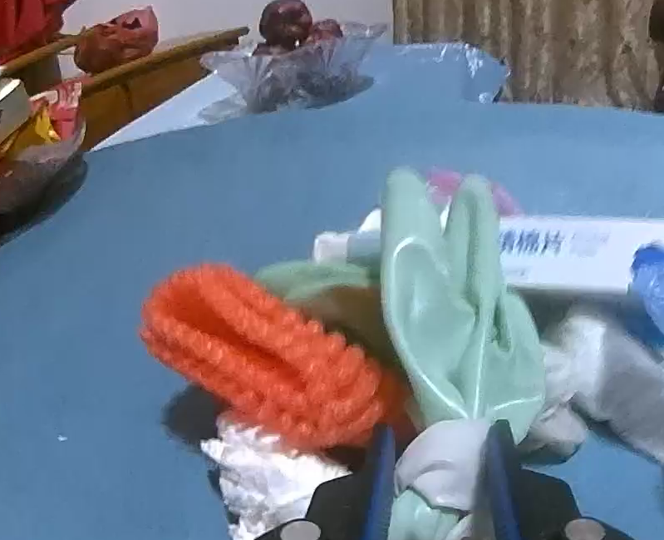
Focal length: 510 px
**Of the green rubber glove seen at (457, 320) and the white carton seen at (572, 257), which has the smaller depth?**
green rubber glove

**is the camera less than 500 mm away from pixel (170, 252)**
Yes

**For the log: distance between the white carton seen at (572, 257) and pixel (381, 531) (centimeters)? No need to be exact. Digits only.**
14

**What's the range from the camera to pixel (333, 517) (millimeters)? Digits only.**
86

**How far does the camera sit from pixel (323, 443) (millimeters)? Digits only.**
145

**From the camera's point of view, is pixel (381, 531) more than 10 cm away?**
No

